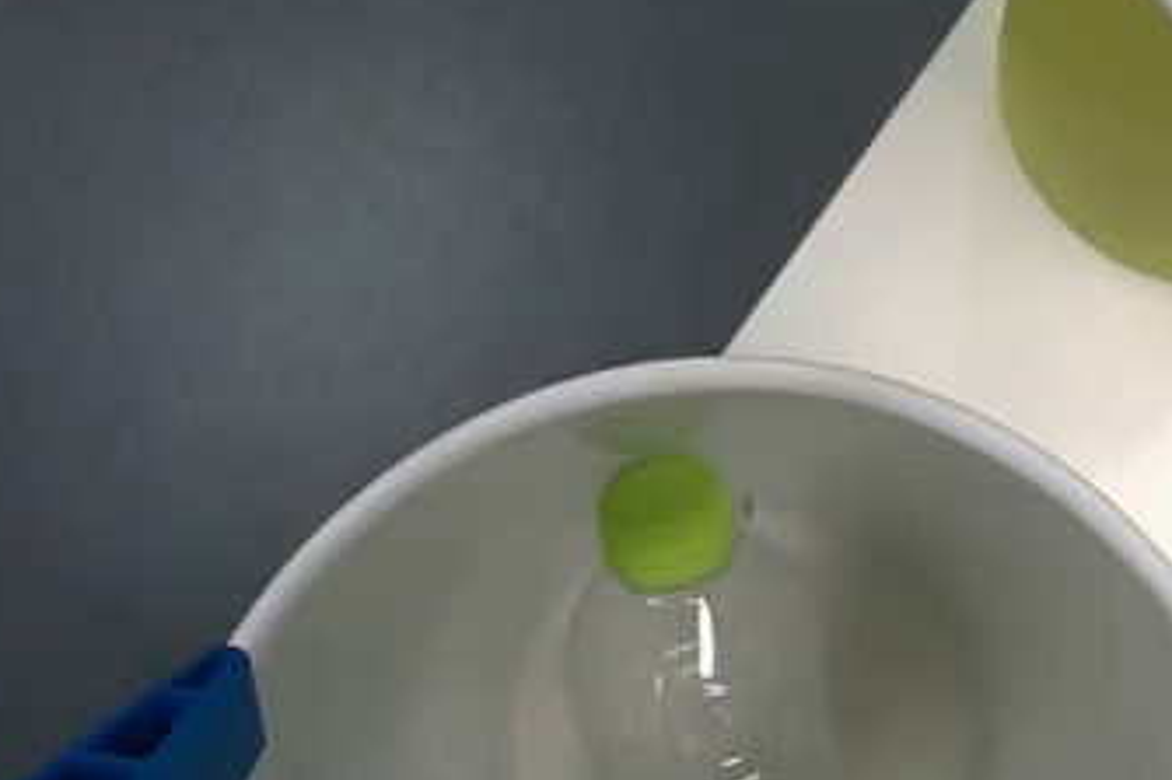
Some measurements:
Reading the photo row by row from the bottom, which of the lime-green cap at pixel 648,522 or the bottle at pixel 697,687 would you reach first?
the bottle

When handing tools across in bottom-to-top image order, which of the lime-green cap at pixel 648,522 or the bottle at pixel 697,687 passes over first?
the bottle

